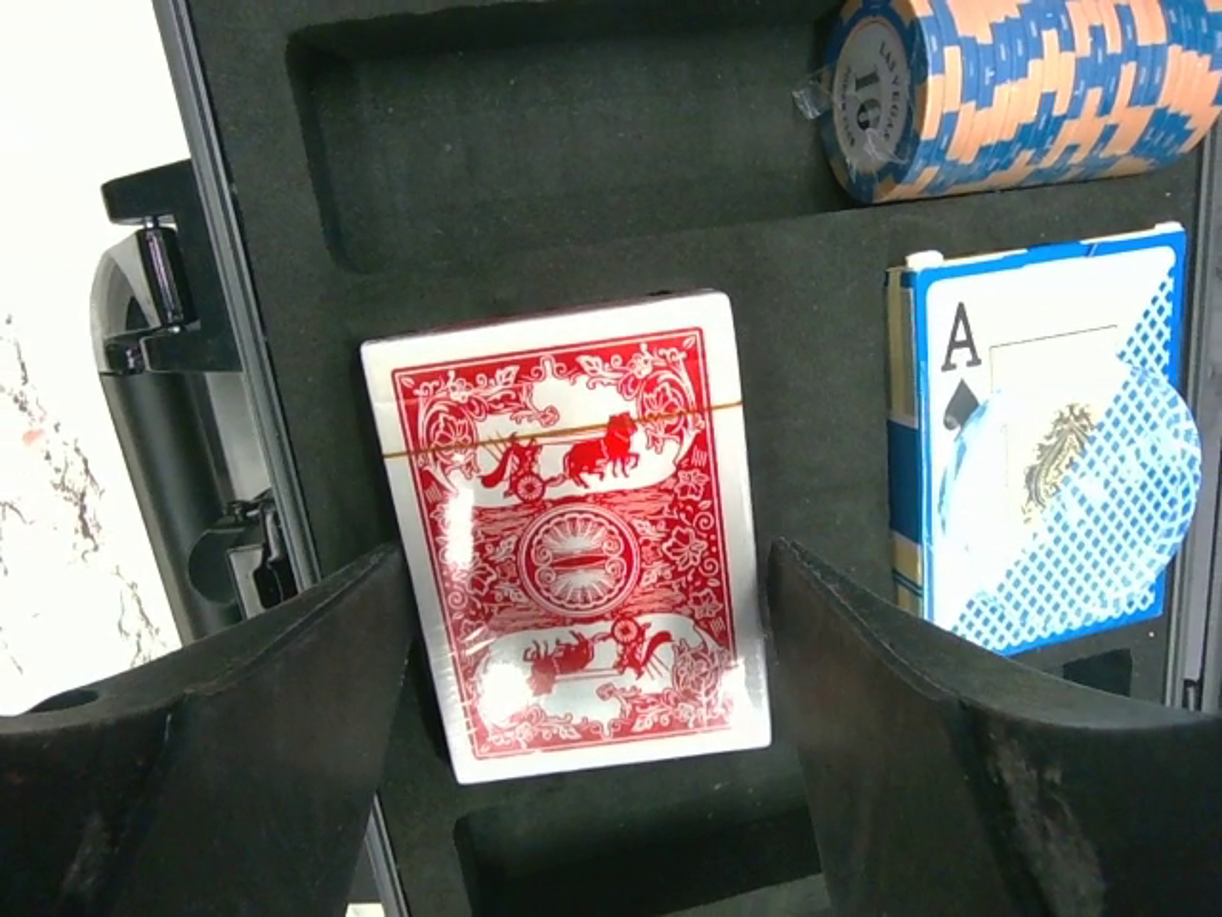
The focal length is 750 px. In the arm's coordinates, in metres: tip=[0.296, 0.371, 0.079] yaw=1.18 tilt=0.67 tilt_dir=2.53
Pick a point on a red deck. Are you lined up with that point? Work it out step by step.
Red deck: pixel (573, 535)
Going straight down, the gripper lands at: (587, 562)
Offset right in the image ~ -0.004 m
Offset up in the image ~ 0.007 m
Image right, in the arm's axes = (cos(yaw), sin(yaw)) = (cos(1.18), sin(1.18)) = (0.381, 0.925)
Image up, in the arm's axes = (-sin(yaw), cos(yaw)) = (-0.925, 0.381)
Move = offset right * image right + offset up * image up = -0.004 * (0.381, 0.925) + 0.007 * (-0.925, 0.381) = (-0.008, -0.001) m
Goal = tip + move = (0.296, 0.371) + (-0.008, -0.001) = (0.288, 0.370) m
Length of the move = sqrt((-0.008)**2 + (-0.001)**2) = 0.008 m
Lined up (within 0.02 m)? 0.008 < 0.02, so yes
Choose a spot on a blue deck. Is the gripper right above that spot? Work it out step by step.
Blue deck: pixel (1041, 459)
Going straight down, the gripper lands at: (587, 562)
Offset right in the image ~ 0.095 m
Offset up in the image ~ 0.017 m
Image right, in the arm's axes = (cos(yaw), sin(yaw)) = (cos(1.18), sin(1.18)) = (0.381, 0.925)
Image up, in the arm's axes = (-sin(yaw), cos(yaw)) = (-0.925, 0.381)
Move = offset right * image right + offset up * image up = 0.095 * (0.381, 0.925) + 0.017 * (-0.925, 0.381) = (0.020, 0.094) m
Goal = tip + move = (0.296, 0.371) + (0.020, 0.094) = (0.316, 0.465) m
Length of the move = sqrt(0.020**2 + 0.094**2) = 0.096 m
Lined up (within 0.02 m)? 0.096 >= 0.02, so no
